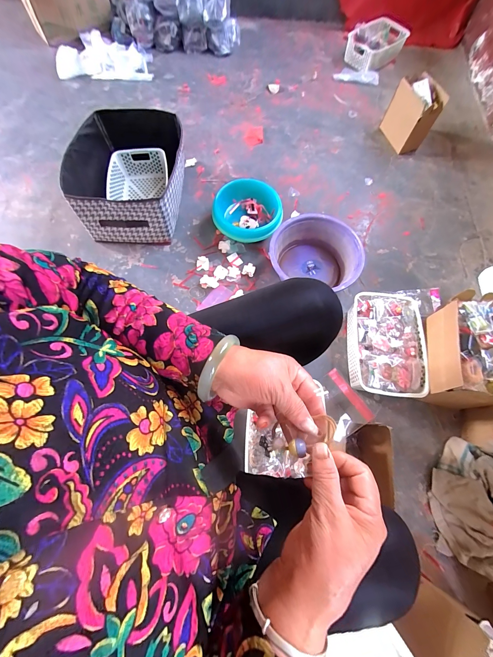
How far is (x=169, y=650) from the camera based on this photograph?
0.521ft

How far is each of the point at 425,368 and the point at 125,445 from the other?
79.7cm

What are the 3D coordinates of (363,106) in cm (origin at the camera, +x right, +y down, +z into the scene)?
(54.9, -104.0, 123.0)

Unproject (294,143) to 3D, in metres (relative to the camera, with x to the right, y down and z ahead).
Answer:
(0.211, -0.816, 1.156)

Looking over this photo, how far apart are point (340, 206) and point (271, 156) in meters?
0.377

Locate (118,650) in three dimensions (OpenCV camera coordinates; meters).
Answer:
(-0.068, 0.171, 0.139)

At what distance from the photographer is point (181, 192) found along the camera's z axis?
3.078ft

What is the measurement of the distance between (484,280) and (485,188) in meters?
0.509

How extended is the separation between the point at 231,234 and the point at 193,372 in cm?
73.3

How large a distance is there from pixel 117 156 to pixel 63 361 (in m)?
1.129

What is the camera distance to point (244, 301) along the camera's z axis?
377 mm

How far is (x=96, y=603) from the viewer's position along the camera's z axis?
138 millimetres

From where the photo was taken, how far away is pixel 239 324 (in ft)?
1.236

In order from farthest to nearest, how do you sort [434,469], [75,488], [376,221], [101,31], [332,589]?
[101,31] > [376,221] > [434,469] > [332,589] > [75,488]

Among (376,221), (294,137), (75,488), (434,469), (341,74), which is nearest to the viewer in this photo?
(75,488)

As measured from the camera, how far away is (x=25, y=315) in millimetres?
169

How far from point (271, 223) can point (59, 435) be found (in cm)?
84.7

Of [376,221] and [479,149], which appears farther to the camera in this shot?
[479,149]

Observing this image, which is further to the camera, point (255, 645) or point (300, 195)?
point (300, 195)

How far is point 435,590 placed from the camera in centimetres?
58.4

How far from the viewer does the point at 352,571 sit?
19.2 cm

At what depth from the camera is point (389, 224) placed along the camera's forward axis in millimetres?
1015

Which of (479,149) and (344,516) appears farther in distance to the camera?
(479,149)
